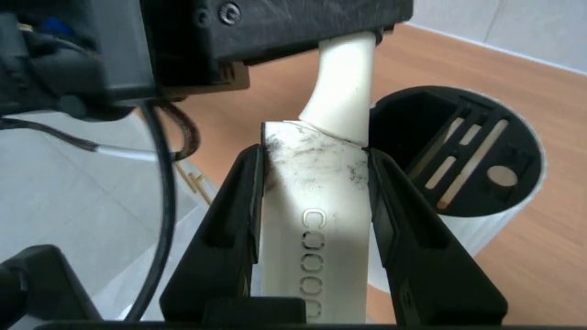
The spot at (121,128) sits 960 mm from the camera.
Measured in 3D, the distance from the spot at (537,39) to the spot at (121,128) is 1096 mm.
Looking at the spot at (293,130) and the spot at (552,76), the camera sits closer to the spot at (293,130).
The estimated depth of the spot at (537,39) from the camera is 556 mm.
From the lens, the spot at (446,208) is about 227 mm away.
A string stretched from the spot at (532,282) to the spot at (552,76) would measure 430 mm.
